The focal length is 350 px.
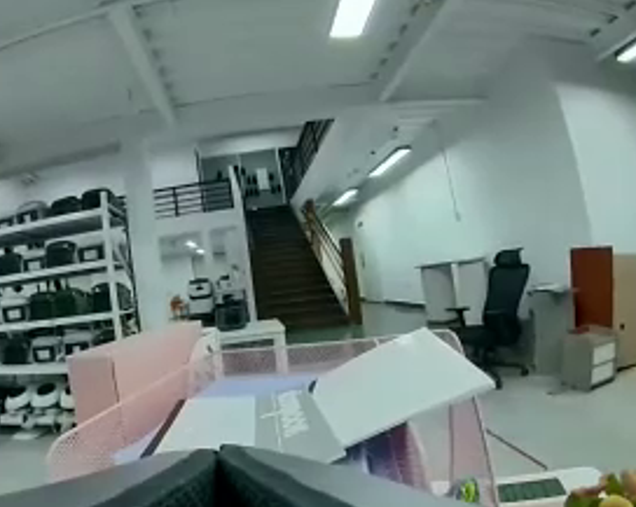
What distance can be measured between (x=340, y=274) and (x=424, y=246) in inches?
48.69

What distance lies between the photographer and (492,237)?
381.6cm

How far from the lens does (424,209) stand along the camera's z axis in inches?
192.76

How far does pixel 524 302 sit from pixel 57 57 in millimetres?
4192

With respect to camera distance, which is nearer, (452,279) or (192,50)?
(192,50)

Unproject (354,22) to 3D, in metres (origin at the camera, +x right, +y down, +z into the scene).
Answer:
(0.252, -1.281, 1.834)

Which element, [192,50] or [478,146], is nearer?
[192,50]

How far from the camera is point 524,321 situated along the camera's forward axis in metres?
3.03

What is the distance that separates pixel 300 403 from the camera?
0.31 meters

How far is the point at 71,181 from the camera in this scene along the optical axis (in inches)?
183.55

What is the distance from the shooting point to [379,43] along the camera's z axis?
2.73m

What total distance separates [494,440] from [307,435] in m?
2.35

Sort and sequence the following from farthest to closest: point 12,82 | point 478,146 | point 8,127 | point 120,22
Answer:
point 478,146
point 8,127
point 12,82
point 120,22

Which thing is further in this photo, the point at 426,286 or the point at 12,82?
the point at 426,286

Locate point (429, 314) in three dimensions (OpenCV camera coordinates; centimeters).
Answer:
(132.4, 70.1, 421.7)

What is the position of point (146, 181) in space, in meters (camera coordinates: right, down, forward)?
(-1.524, -0.682, 2.904)

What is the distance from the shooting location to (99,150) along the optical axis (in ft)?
9.66

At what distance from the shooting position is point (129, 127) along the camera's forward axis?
290.4 centimetres

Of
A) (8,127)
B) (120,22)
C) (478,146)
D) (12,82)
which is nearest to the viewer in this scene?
(120,22)

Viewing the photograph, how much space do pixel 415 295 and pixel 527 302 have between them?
2.27 m

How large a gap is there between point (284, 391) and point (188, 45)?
2645 mm

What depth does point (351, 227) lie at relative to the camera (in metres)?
5.65

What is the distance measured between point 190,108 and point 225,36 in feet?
3.18
